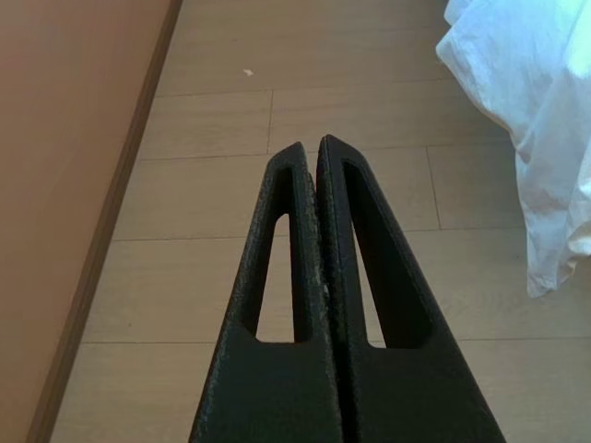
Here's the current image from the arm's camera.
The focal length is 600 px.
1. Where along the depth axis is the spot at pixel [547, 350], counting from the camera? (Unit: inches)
The spot at pixel [547, 350] sits about 32.8 in away.
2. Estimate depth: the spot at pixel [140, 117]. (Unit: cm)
Depth: 120.3 cm.
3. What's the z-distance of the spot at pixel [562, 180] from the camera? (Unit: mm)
The depth is 571 mm.
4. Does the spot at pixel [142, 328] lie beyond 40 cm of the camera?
yes
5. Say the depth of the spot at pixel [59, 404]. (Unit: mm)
The depth is 851 mm.
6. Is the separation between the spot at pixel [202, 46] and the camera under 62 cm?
no
